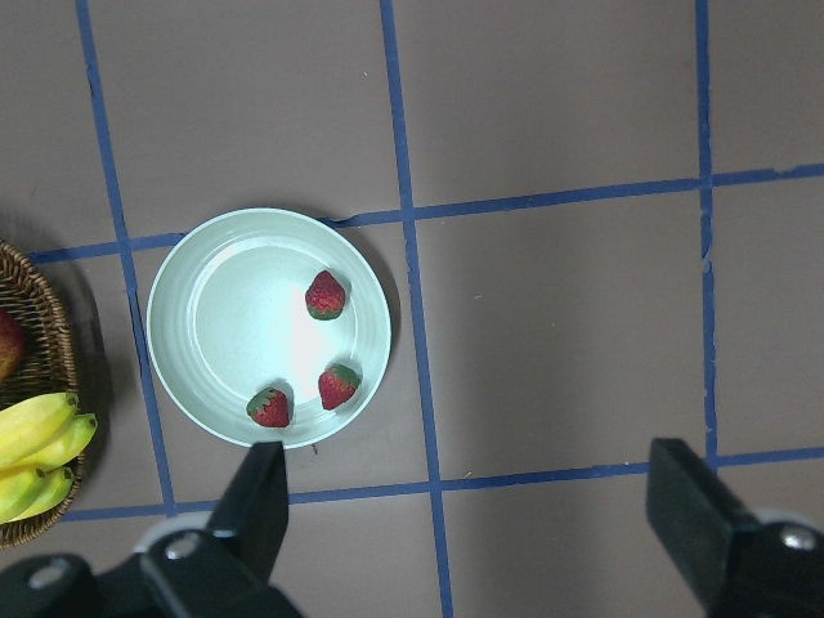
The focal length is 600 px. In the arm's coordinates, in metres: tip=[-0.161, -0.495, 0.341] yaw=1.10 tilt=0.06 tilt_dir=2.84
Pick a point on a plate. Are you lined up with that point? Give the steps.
Plate: pixel (233, 331)
Going straight down, the gripper lands at: (450, 294)
Error right in the image ≈ -0.181 m
Error up in the image ≈ -0.030 m
Image right, in the arm's axes = (cos(yaw), sin(yaw)) = (cos(1.10), sin(1.10)) = (0.454, 0.891)
Image up, in the arm's axes = (-sin(yaw), cos(yaw)) = (-0.891, 0.454)
Move = error right × image right + error up × image up = -0.181 × (0.454, 0.891) + (-0.030) × (-0.891, 0.454) = (-0.055, -0.175) m
New position = tip + move = (-0.161, -0.495) + (-0.055, -0.175) = (-0.216, -0.670) m
Distance to move = √((-0.055)² + (-0.175)²) = 0.183 m
Lined up (within 0.02 m)? 0.183 ≥ 0.02, so no
